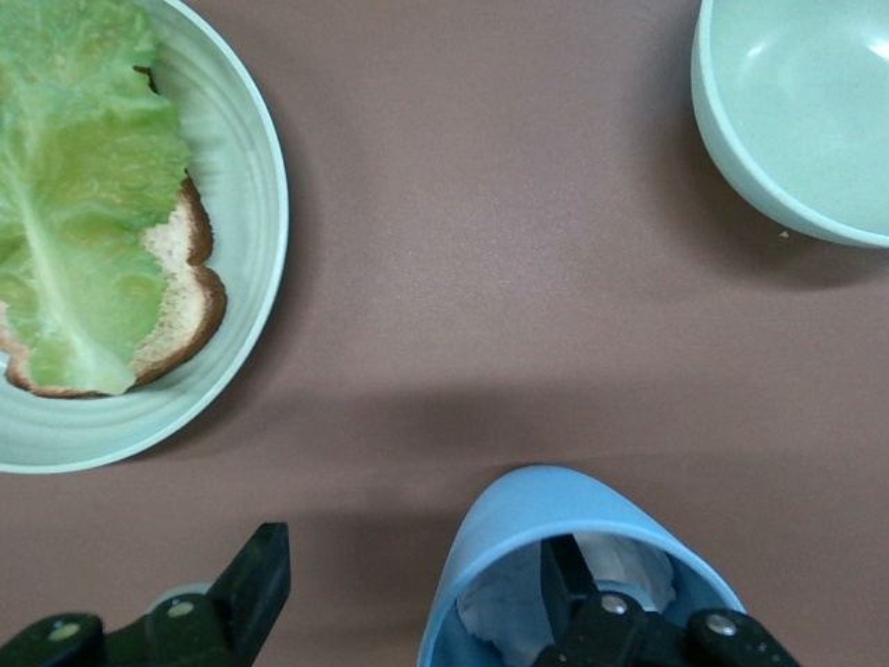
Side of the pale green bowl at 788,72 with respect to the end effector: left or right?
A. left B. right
B
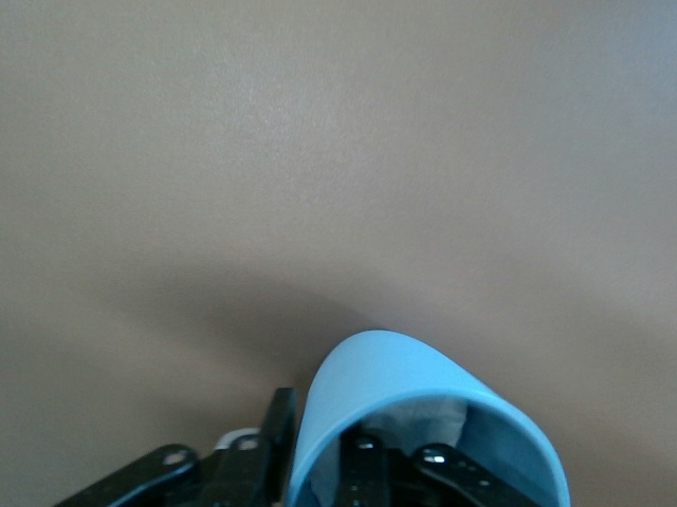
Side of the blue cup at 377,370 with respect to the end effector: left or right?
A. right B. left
A
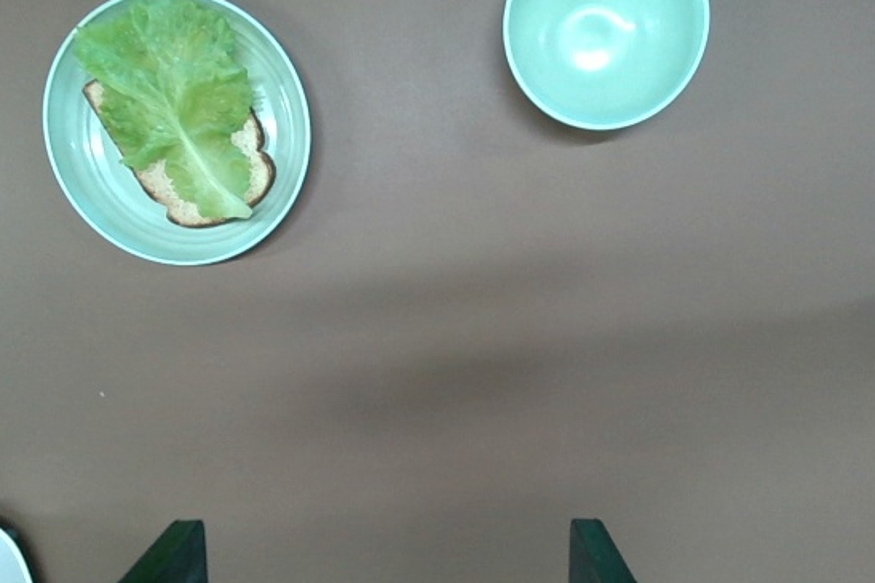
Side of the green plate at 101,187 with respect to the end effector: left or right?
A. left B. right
A
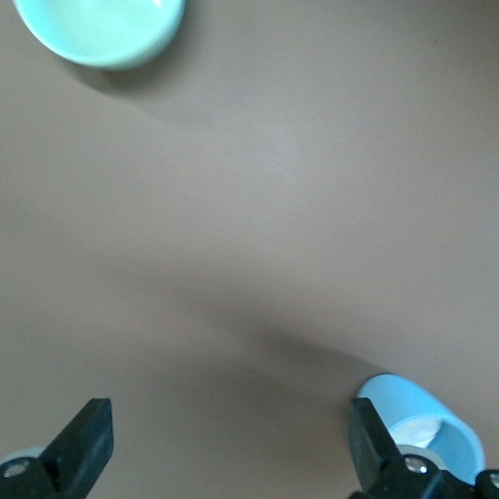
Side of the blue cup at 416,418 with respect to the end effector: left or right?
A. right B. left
A
